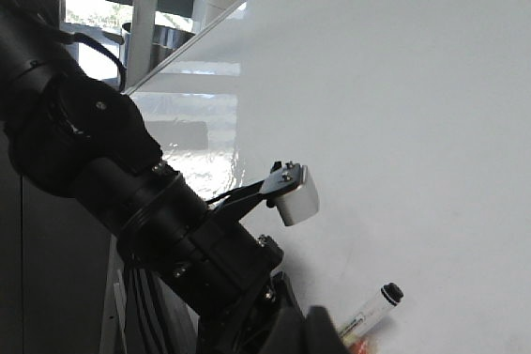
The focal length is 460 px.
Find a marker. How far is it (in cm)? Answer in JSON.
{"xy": [386, 300], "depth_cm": 33.2}
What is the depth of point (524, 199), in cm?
34.1
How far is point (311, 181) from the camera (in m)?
0.288
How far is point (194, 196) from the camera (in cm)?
29.4
